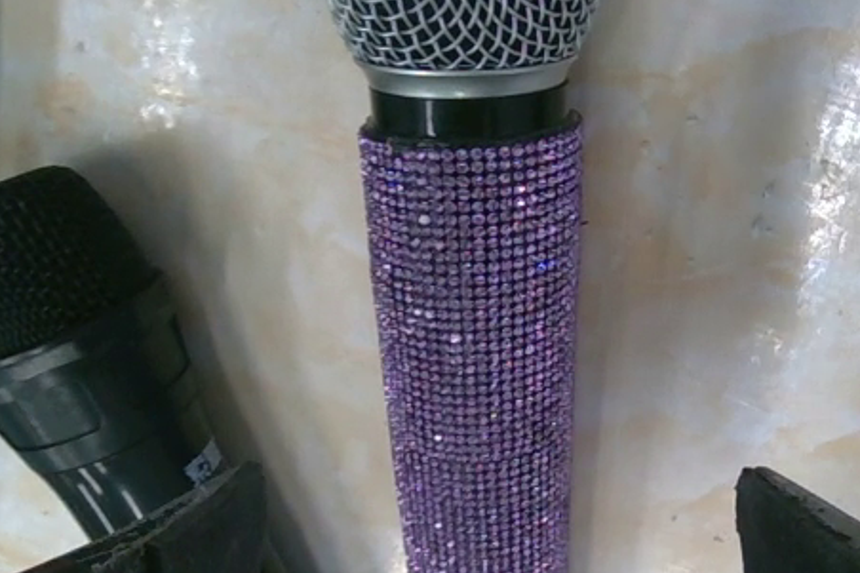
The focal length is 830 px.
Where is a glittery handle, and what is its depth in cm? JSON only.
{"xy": [472, 208], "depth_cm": 14.0}
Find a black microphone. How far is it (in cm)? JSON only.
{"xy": [37, 286], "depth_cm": 16.3}
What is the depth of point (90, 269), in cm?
16.9
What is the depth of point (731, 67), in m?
0.162
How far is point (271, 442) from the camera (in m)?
0.219
